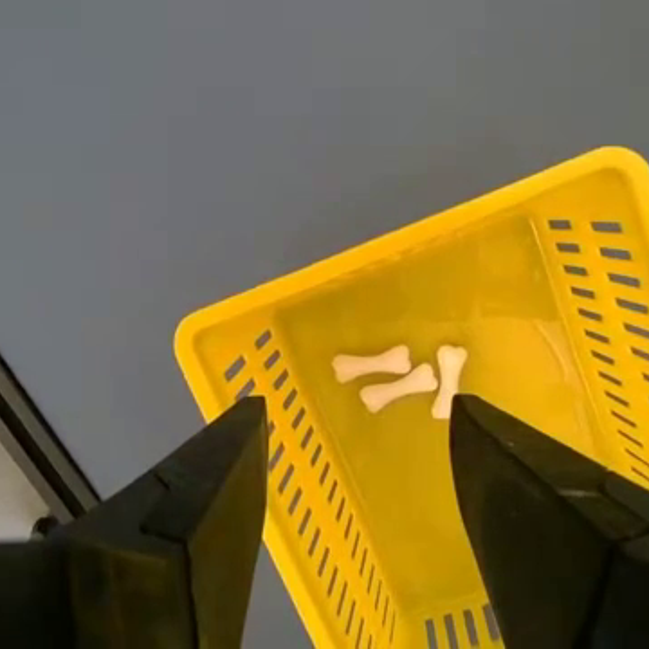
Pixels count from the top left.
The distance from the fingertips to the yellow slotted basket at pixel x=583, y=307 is 98mm.
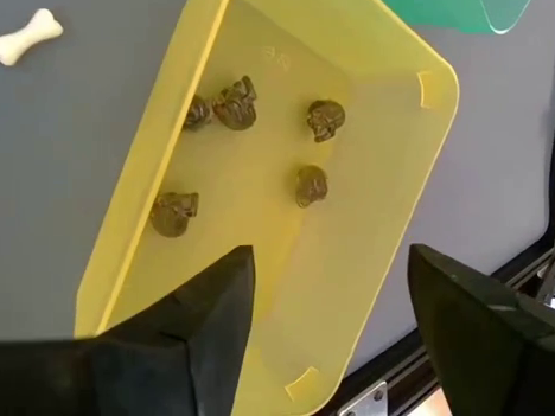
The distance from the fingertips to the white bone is 138mm.
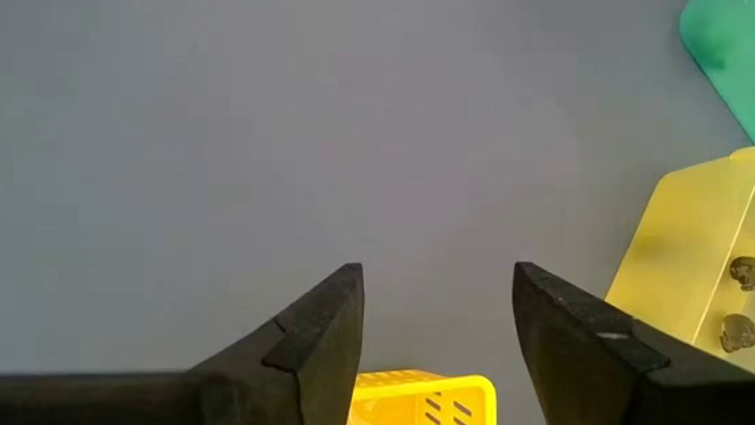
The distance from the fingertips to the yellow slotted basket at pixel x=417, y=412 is 143mm.
